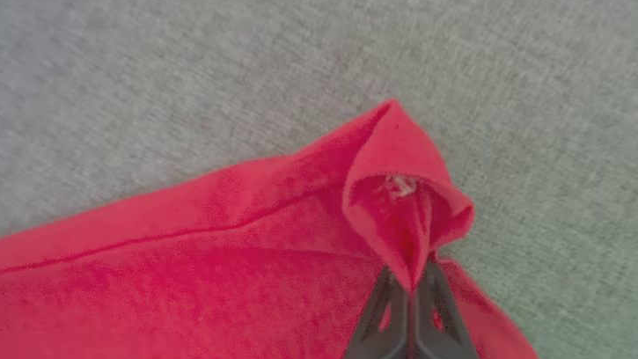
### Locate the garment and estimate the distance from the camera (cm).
(107,340), 10 centimetres

